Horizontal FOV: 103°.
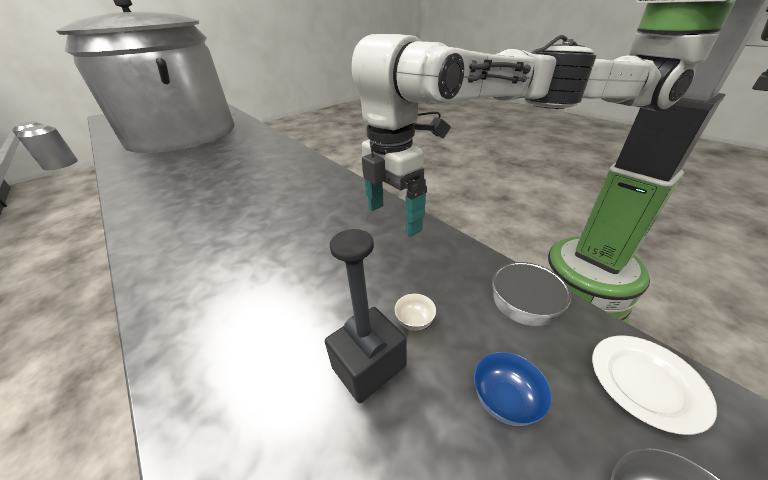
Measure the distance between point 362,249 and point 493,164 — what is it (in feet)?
10.87

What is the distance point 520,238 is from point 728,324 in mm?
1165

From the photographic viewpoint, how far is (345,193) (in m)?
1.18

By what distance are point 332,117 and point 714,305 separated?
15.965 feet

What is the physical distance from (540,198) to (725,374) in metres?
1.67

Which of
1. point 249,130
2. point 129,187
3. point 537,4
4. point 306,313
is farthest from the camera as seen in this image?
point 537,4

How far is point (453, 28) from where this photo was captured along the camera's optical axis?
550.4 centimetres

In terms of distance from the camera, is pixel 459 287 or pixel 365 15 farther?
pixel 365 15

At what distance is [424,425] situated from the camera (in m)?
0.53

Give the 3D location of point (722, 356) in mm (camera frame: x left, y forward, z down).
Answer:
(-1681, 1533, 579)

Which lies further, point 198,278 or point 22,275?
point 22,275

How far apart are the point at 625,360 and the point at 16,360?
9.074ft

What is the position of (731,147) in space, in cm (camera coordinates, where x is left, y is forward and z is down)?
(-385.6, 342.5, -102.6)

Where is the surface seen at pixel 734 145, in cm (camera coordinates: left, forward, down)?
(-393.2, 346.2, -106.0)

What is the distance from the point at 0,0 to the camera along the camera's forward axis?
9.699 feet

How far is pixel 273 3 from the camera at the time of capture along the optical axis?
14.258 ft

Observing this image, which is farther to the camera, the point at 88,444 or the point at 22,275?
the point at 22,275

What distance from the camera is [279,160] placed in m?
1.46

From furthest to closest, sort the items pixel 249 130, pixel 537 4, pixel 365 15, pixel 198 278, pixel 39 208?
1. pixel 365 15
2. pixel 537 4
3. pixel 39 208
4. pixel 249 130
5. pixel 198 278

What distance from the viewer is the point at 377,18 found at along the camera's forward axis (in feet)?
17.73

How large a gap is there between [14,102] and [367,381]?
16.665ft

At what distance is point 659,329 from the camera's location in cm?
166.9

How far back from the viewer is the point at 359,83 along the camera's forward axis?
398 mm
